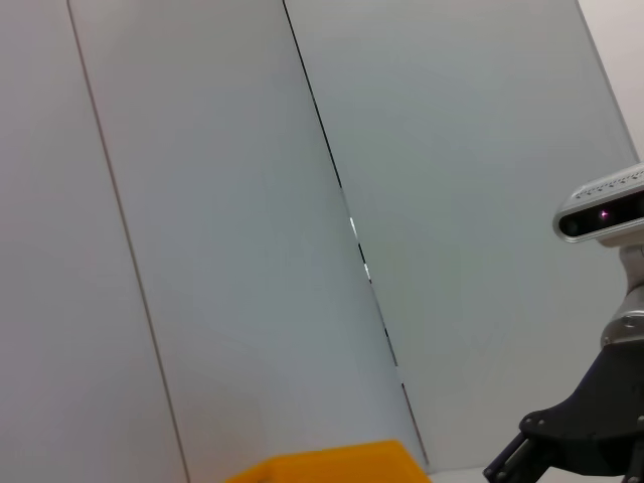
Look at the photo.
point 470,125 z distance from camera = 84.6 centimetres
point 202,428 camera depth = 65.5 centimetres
foreground pick, point 210,409 vs point 602,55 = Point 210,409
point 519,155 range from camera = 80.7 centimetres
point 405,279 distance from lens = 92.0 centimetres
point 413,114 distance from viewpoint = 89.7 centimetres
